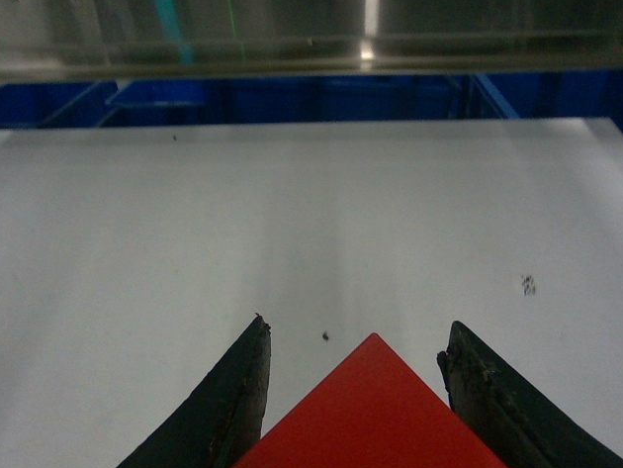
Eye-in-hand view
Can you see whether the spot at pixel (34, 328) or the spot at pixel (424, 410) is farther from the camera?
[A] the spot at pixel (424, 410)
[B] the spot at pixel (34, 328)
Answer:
[B] the spot at pixel (34, 328)
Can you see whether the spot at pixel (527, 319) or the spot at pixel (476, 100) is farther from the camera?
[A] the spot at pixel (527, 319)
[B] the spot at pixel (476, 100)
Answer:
[B] the spot at pixel (476, 100)
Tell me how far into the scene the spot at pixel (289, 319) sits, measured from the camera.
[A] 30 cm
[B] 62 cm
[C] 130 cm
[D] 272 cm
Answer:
[A] 30 cm
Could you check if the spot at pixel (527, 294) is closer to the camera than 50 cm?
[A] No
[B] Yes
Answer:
[B] Yes
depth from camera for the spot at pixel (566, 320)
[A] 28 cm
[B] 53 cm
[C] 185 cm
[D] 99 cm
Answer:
[A] 28 cm
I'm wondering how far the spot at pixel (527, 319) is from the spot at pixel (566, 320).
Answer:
3 cm
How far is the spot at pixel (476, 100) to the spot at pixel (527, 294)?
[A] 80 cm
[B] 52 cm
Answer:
[B] 52 cm
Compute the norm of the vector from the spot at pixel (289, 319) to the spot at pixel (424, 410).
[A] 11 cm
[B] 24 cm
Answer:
[B] 24 cm
